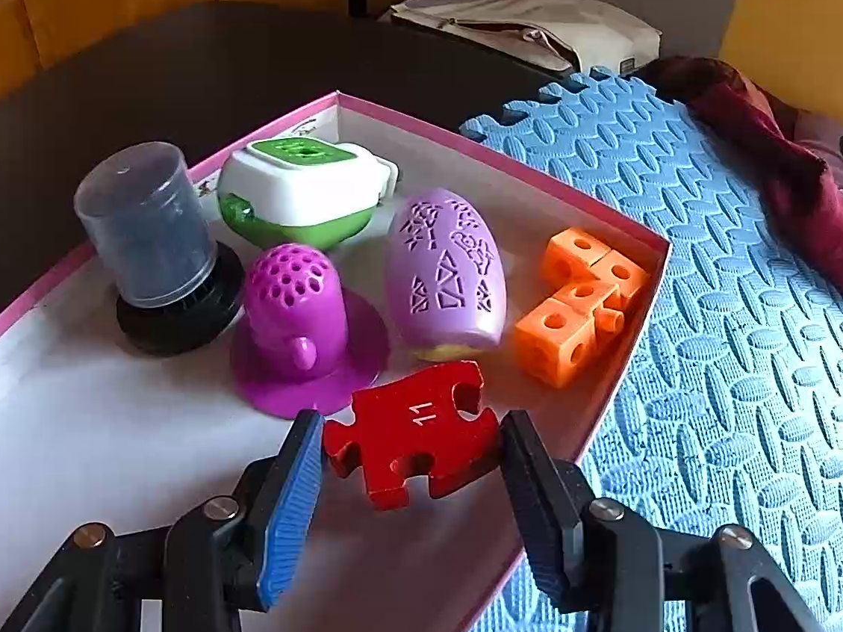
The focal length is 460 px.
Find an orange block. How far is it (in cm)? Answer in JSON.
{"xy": [556, 338], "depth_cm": 14.1}
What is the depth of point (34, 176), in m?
0.30
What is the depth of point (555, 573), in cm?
6.5
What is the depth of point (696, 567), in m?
0.06
